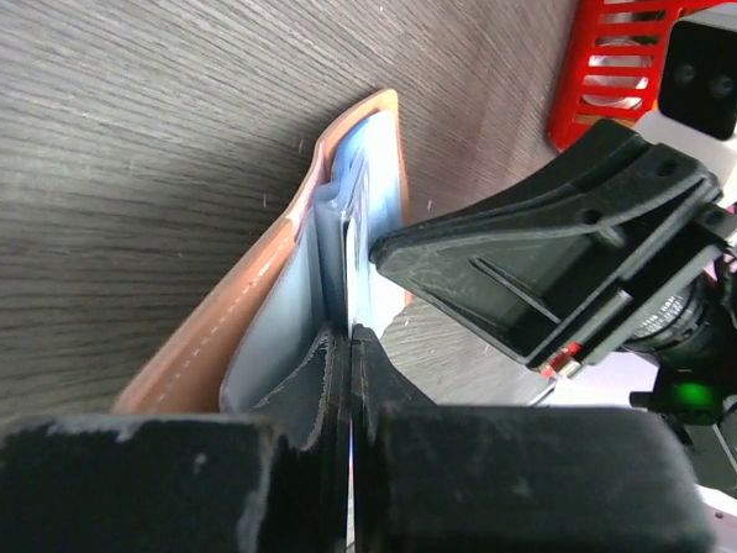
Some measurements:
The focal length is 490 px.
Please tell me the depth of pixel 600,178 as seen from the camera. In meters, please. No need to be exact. Pixel 600,178 has a depth from the camera of 0.20 m.
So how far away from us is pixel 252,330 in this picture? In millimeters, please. Pixel 252,330 appears at a camera distance of 121 mm.
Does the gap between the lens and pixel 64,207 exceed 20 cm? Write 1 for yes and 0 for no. 0
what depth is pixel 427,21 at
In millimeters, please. Seen from the camera, pixel 427,21 lies at a depth of 202 mm.
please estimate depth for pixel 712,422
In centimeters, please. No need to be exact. From where the picture was taken, pixel 712,422 is about 25 cm away.
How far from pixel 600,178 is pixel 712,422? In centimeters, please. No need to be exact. The direct distance between pixel 712,422 and pixel 600,178 works out to 15 cm.
